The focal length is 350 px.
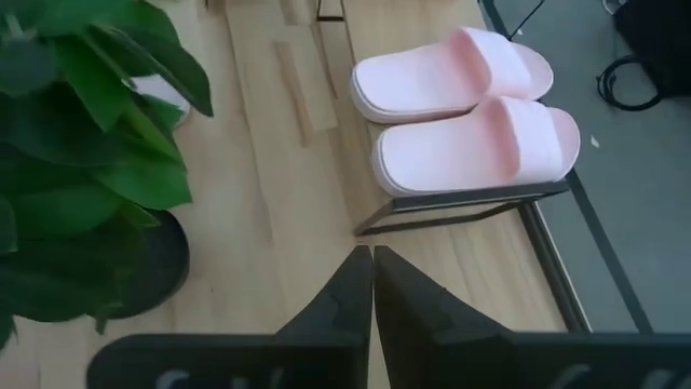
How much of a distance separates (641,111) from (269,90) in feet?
7.287

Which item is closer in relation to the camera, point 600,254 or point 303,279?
point 303,279

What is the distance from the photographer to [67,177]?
0.109 meters

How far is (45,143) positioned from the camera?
0.098 metres

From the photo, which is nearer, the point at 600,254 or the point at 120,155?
the point at 120,155

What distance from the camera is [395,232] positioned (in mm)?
514

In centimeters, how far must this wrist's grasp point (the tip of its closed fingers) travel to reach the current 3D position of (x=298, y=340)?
7.6

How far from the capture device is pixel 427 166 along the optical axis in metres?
0.352

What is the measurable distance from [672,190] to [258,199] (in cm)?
217.4

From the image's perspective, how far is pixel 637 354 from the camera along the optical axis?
3.5 centimetres

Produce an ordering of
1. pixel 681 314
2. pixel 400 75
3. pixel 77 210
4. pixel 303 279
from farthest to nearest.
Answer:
pixel 681 314 > pixel 303 279 > pixel 400 75 > pixel 77 210

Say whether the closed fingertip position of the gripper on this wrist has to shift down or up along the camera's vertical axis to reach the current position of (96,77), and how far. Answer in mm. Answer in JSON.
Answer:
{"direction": "up", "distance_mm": 54}

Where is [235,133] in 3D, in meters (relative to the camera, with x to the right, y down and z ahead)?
(-0.160, -0.094, 0.523)

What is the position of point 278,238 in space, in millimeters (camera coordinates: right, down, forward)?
(-89, 57, 482)

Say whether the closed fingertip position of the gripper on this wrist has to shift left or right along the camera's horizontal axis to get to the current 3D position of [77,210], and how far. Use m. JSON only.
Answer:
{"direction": "left", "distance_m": 0.096}

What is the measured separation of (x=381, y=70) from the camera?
15.11 inches

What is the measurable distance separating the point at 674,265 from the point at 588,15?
1.490m

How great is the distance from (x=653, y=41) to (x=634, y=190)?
893 millimetres

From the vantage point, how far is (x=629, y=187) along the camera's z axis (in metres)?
1.708

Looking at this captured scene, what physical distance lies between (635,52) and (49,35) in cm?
272.9

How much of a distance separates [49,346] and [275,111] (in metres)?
0.410

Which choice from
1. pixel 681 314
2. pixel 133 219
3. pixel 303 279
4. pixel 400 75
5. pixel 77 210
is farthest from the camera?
pixel 681 314

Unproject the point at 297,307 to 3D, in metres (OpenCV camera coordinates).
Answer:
(-0.059, 0.145, 0.456)

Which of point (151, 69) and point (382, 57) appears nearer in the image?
point (151, 69)

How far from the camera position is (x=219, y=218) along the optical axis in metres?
0.477

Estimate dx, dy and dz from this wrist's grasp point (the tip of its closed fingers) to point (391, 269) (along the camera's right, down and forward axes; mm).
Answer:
(1, 0, -23)

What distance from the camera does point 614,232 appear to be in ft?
5.270
